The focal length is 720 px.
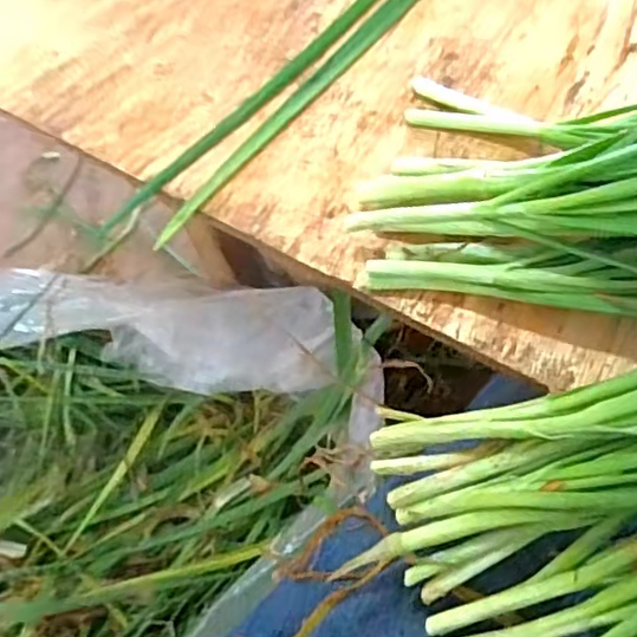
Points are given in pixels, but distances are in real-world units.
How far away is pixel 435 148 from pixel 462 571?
0.560 feet

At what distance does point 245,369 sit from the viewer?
0.431m

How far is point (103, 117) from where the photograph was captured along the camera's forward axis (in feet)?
1.087

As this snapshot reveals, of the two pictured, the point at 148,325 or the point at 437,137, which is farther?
the point at 148,325

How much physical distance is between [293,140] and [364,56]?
0.049 m

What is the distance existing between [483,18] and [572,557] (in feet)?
0.753

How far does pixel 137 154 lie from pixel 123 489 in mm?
291

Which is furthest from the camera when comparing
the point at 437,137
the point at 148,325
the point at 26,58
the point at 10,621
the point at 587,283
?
the point at 10,621

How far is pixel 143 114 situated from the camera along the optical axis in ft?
1.079

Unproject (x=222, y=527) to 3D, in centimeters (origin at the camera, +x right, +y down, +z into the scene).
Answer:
(-6.0, 13.9, 48.8)

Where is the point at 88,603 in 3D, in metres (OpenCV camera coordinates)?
(-0.143, 0.182, 0.482)

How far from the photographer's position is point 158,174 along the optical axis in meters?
0.318

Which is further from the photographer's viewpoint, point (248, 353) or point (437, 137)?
point (248, 353)

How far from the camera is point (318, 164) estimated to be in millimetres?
305

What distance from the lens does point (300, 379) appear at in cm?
43.4

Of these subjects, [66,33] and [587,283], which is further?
[66,33]

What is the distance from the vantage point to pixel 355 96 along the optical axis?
313 mm

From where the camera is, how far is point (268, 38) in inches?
12.97

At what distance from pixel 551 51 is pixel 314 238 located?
0.131 metres

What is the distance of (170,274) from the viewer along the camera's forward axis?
2.936ft

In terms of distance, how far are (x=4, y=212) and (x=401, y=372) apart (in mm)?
570

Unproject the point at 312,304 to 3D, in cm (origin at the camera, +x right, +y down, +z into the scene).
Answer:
(-0.1, -0.8, 42.2)

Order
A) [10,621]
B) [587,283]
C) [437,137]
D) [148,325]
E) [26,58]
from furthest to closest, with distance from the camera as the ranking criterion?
[10,621] > [148,325] > [26,58] > [437,137] > [587,283]
